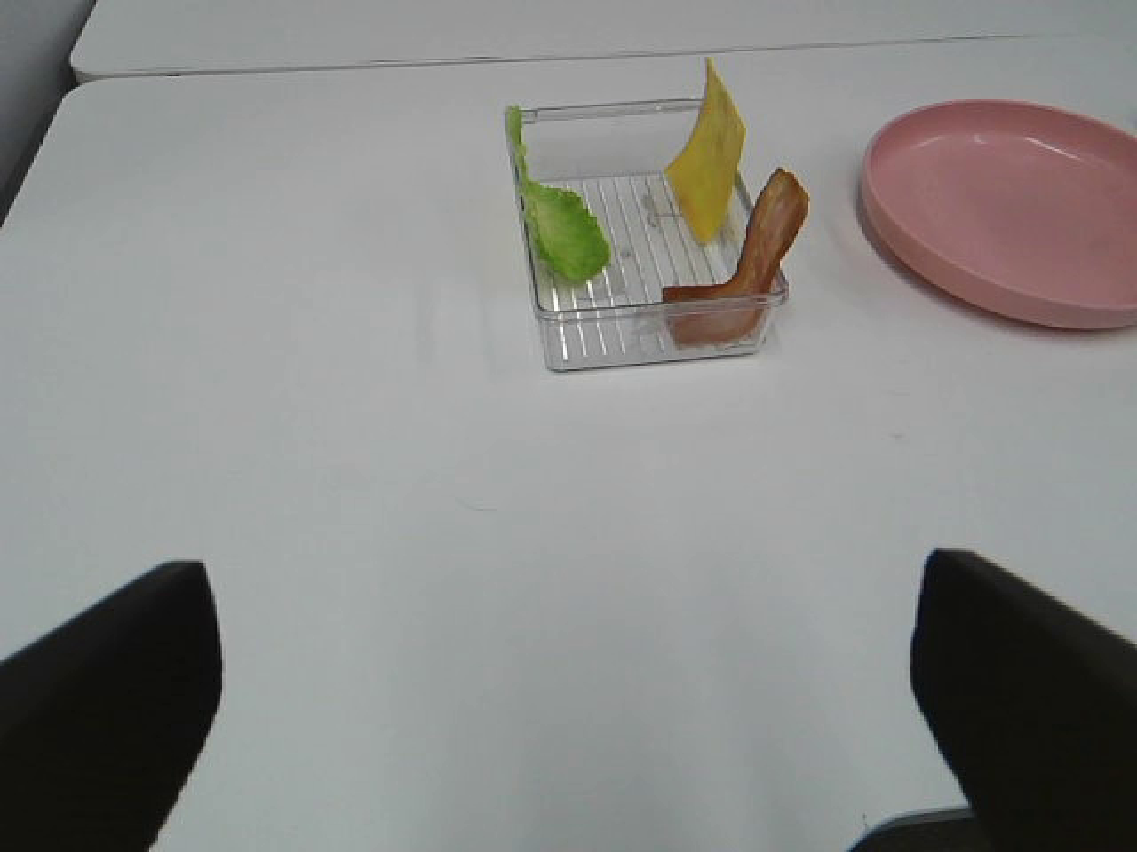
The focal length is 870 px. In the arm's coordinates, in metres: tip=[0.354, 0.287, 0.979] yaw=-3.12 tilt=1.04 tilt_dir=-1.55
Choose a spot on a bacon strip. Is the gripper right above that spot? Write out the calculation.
Bacon strip: at (755, 258)
Going straight down, the gripper lands: below the picture
Gap right in the picture ≈ 0.108 m
Gap up in the picture ≈ 0.302 m
Picture right, in the arm's axes = (cos(yaw), sin(yaw)) = (cos(-3.12), sin(-3.12)) = (-1.000, -0.022)
Picture up, in the arm's axes = (-sin(yaw), cos(yaw)) = (0.022, -1.000)
Move = gap right · picture right + gap up · picture up = 0.108 · (-1.000, -0.022) + 0.302 · (0.022, -1.000) = (-0.101, -0.304) m
Goal = tip + move = (0.354, 0.287) + (-0.101, -0.304) = (0.253, -0.017) m
Distance to move = √((-0.101)² + (-0.304)²) = 0.320 m
Lined up (within 0.02 m)? 0.320 ≥ 0.02, so no
